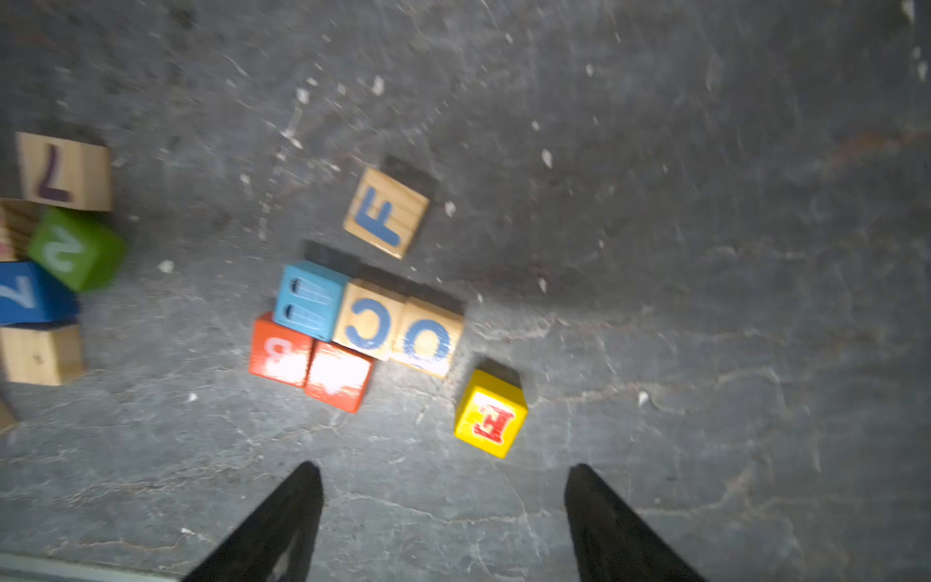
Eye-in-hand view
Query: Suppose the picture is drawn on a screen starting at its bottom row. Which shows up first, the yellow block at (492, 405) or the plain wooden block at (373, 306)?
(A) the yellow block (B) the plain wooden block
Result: (A) the yellow block
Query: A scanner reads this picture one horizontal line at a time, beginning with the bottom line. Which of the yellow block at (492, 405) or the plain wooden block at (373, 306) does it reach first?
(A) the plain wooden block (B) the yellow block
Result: (B) the yellow block
